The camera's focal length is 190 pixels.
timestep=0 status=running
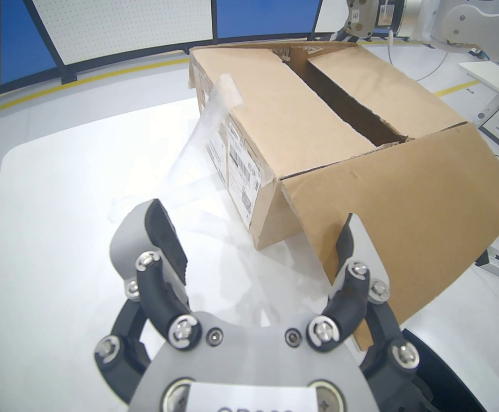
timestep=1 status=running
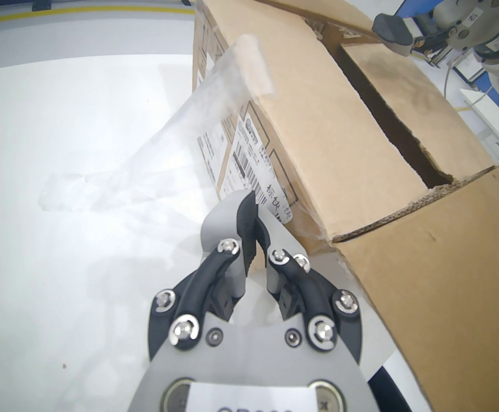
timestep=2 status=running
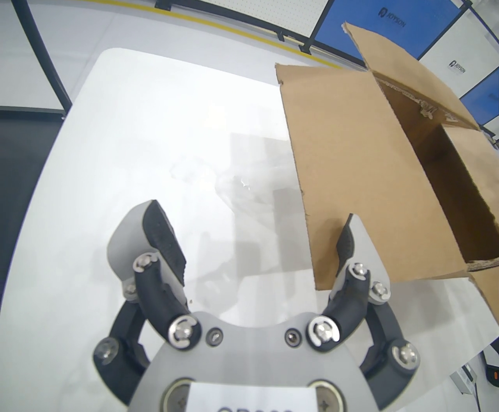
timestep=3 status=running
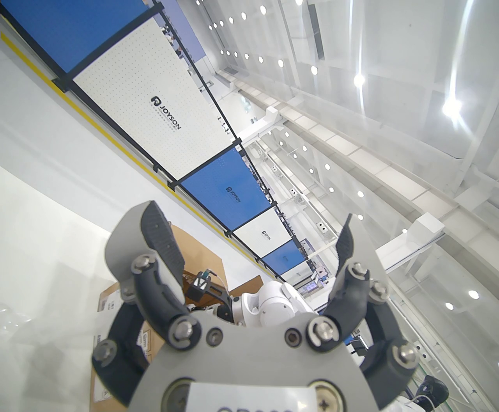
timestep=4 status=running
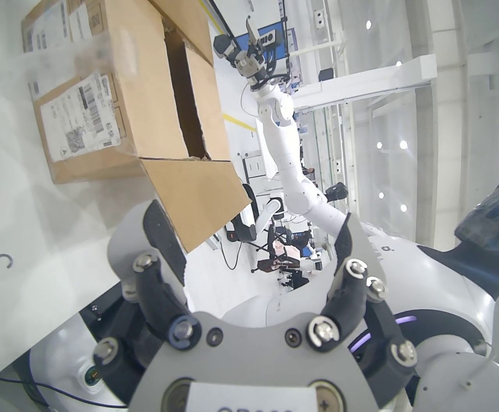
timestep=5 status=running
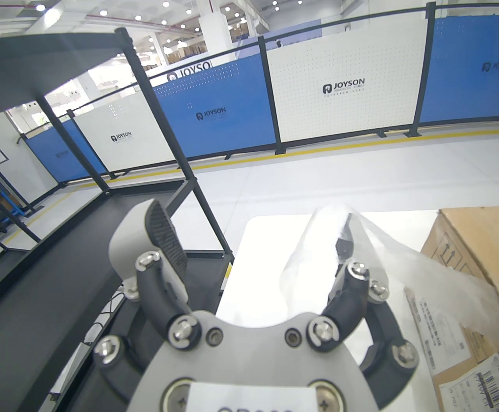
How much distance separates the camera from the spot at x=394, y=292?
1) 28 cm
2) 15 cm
1
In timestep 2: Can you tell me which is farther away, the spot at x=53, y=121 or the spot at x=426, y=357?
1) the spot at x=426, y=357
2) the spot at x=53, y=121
2
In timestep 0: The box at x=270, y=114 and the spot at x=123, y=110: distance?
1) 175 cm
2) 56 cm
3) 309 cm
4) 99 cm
1
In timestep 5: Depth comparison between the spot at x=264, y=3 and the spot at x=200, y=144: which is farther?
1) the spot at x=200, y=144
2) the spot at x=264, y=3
2
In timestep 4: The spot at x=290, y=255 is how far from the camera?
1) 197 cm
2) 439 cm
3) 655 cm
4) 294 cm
4
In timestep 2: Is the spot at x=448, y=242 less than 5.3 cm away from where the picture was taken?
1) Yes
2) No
2
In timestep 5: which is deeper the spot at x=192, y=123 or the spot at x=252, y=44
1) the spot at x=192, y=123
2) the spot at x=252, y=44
1
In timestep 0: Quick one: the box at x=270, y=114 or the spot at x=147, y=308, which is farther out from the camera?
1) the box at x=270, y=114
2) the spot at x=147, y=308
1
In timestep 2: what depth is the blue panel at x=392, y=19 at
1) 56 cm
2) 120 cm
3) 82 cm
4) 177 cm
4
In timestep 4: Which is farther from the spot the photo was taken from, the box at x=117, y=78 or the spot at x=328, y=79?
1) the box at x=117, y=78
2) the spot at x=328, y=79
2
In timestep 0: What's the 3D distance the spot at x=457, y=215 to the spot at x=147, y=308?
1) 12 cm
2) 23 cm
2
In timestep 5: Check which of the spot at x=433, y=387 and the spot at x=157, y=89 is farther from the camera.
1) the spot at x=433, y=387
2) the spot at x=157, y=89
2
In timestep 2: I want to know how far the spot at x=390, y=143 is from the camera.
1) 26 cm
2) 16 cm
2
